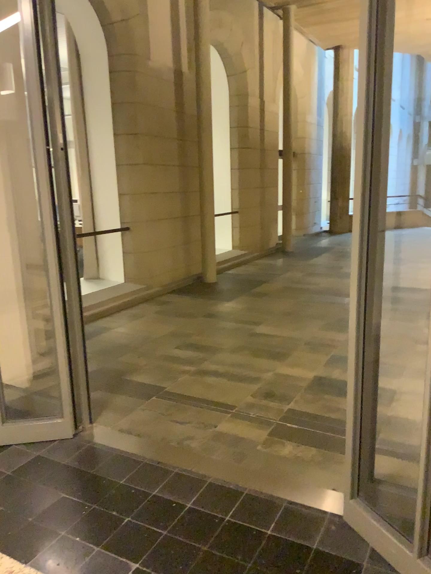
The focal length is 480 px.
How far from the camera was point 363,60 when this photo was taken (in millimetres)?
1678

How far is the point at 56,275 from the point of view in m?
2.66

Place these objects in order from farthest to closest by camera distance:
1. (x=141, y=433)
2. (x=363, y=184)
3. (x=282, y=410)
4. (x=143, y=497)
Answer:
(x=282, y=410) > (x=141, y=433) > (x=143, y=497) > (x=363, y=184)

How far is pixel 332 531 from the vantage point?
2027 mm

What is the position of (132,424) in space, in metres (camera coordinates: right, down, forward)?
(-0.51, 0.90, 2.99)

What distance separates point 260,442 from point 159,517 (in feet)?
2.66

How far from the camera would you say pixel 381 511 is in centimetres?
214

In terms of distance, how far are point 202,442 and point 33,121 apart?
6.59 feet

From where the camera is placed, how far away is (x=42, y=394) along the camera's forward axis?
3387 mm

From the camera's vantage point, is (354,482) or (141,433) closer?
(354,482)

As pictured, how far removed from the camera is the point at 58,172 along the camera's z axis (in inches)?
102

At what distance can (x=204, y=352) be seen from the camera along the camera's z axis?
13.9 ft

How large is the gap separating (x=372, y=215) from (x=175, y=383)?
223 cm

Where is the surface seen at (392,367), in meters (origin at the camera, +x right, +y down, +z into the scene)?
(1.44, 0.70, 3.84)

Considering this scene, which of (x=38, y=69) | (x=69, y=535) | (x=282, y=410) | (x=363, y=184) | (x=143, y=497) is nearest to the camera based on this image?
(x=363, y=184)

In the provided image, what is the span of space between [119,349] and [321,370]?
1817mm

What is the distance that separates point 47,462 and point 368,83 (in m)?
2.42

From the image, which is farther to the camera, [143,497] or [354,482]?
[143,497]

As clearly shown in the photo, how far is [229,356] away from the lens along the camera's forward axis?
4105 millimetres

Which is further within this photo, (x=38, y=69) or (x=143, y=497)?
(x=38, y=69)

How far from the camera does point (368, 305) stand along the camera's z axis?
186 centimetres

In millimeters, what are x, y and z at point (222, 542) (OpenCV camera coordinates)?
(32, 1102, 2002)

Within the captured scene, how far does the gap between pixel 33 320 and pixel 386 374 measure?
2784mm
